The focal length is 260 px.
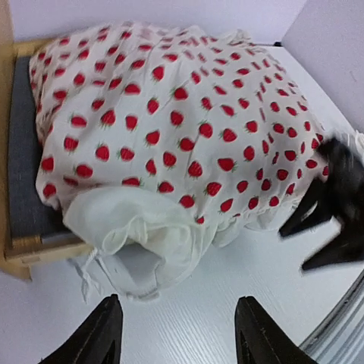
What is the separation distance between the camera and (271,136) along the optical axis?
0.314 metres

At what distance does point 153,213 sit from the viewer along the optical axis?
22.5cm

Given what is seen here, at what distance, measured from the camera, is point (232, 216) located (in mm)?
313

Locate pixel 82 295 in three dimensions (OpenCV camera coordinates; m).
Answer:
(-0.132, 0.151, 0.303)

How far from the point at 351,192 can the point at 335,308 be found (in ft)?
0.983

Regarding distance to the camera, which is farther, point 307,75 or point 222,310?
point 307,75

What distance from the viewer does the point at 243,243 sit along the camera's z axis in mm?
405

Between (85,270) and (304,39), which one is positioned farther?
(304,39)

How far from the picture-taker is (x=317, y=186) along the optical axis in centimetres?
26.7

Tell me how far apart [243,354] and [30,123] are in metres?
0.352

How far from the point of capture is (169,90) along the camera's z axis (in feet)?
0.901

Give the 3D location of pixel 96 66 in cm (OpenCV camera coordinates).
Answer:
(-10.8, -14.5, 29.1)

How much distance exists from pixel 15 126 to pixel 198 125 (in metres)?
0.247

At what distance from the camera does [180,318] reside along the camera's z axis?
0.323 m

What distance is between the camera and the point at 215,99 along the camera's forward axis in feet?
0.949

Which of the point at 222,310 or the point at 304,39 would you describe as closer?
the point at 222,310

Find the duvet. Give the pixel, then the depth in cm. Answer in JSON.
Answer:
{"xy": [173, 129], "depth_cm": 27.6}

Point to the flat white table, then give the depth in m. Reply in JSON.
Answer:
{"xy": [212, 304], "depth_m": 0.343}

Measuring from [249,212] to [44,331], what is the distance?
1.027 feet
